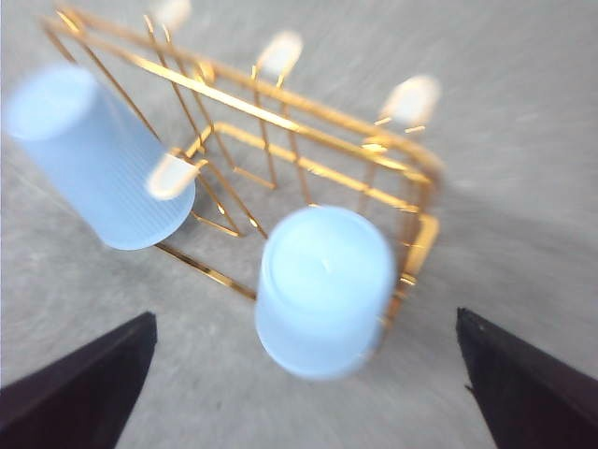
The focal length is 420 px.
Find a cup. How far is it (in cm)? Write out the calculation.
Pixel: (329, 270)
Opposite edges: (260, 274), (384, 310)
Apparent span = sqrt((384 - 260)^2 + (310 - 274)^2) = 129 px
Real span: about 5.9 cm
Depth = focal length * real span / apparent span = 420 * 5.9 / 129 = 19.2 cm
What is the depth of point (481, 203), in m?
0.346
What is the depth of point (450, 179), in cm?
35.9
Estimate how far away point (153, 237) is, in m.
0.314
